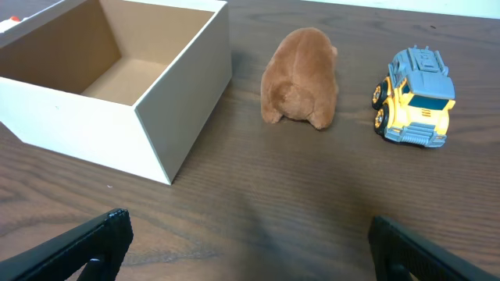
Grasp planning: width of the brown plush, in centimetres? roughly 7.4cm
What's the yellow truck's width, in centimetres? roughly 8.8cm
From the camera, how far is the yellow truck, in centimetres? roughly 23.8cm
